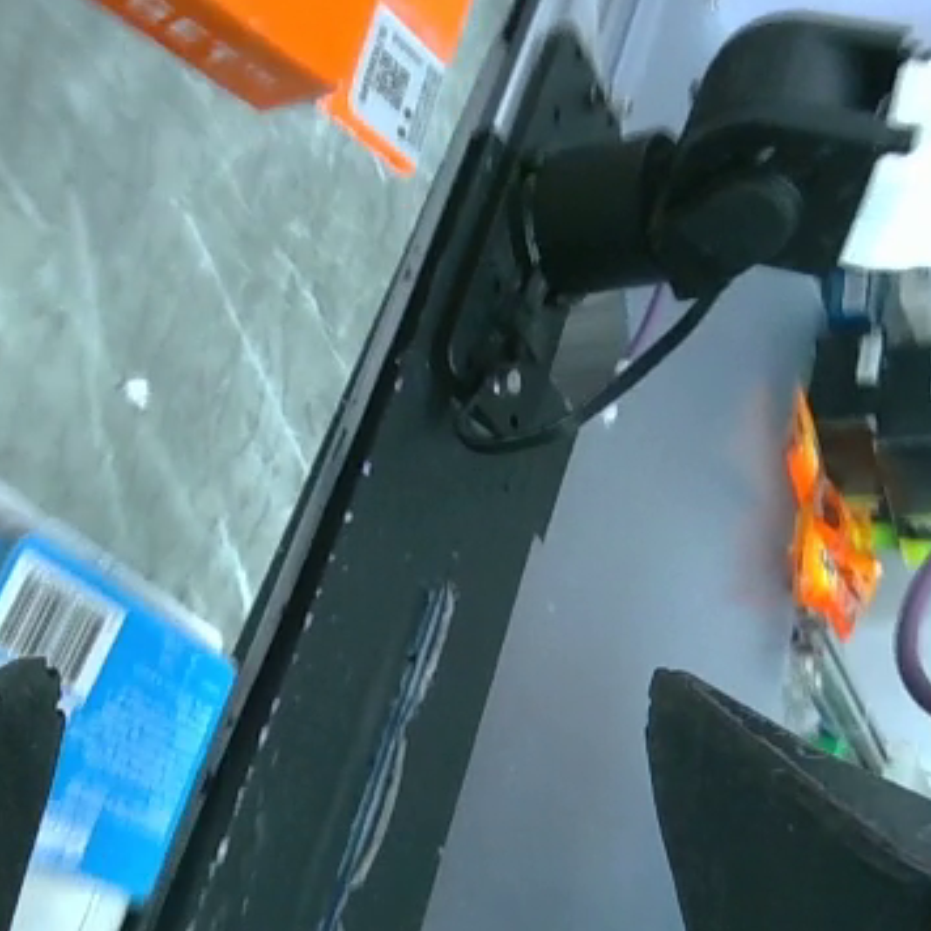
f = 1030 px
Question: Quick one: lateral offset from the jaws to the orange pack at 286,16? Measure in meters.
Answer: Approximately 0.011 m left.

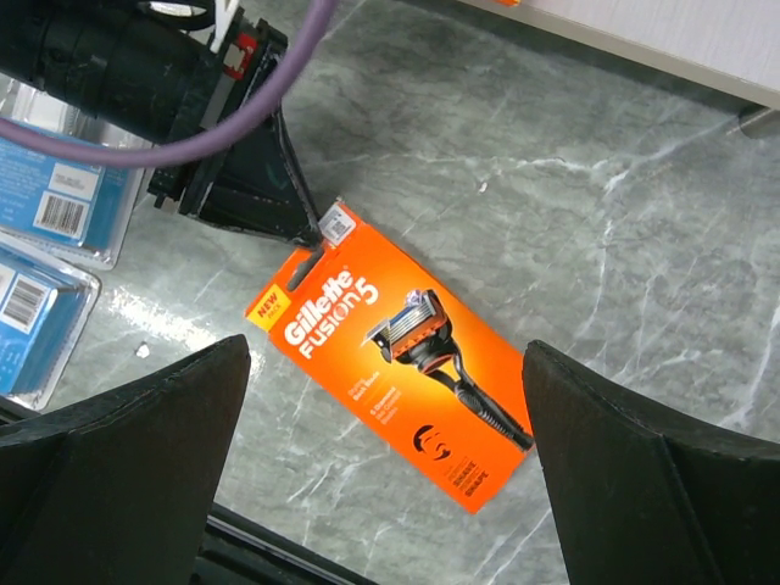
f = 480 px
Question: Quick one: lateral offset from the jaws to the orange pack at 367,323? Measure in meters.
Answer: Approximately 0.016 m left.

